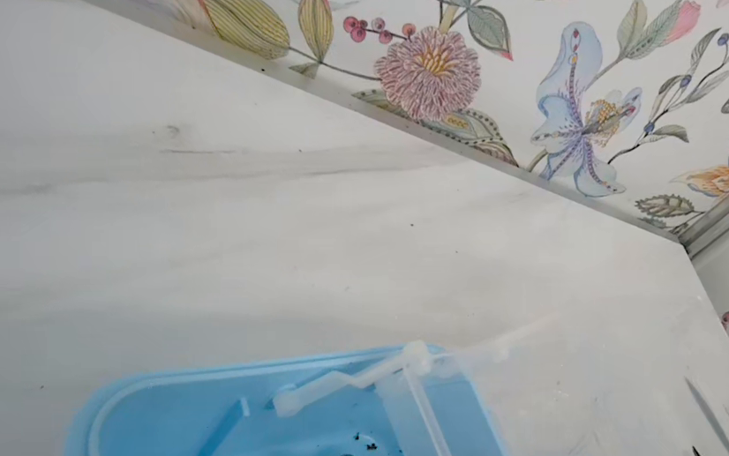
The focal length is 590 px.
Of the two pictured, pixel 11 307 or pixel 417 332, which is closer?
pixel 11 307

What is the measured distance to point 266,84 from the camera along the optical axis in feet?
1.49

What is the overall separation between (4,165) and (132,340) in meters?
0.09

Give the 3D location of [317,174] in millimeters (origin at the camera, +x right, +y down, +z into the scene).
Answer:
(-25, -30, 421)

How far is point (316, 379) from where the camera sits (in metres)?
0.23

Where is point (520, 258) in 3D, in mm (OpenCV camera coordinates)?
(131, 23, 484)

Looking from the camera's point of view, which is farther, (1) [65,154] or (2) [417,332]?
(2) [417,332]

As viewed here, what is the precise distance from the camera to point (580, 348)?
45.1cm

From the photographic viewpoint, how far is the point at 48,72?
365 mm

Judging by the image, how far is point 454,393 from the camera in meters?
0.26

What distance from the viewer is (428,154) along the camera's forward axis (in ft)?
1.66

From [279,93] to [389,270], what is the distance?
140 millimetres

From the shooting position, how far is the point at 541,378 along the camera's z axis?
0.40 m

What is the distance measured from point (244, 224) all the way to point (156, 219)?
0.04 meters

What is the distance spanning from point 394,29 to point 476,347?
0.24 metres

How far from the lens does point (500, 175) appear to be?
55.1 cm

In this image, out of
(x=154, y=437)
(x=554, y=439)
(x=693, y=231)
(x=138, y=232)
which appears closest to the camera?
(x=154, y=437)

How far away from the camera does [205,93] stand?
414 millimetres

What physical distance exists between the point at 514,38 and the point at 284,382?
38.0cm

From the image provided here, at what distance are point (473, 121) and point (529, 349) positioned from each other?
0.765 feet

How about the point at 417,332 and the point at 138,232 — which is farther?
the point at 417,332

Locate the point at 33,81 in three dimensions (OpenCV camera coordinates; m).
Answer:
(-0.152, -0.061, 0.357)

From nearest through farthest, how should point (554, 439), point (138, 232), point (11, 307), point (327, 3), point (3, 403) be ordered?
1. point (3, 403)
2. point (11, 307)
3. point (138, 232)
4. point (554, 439)
5. point (327, 3)
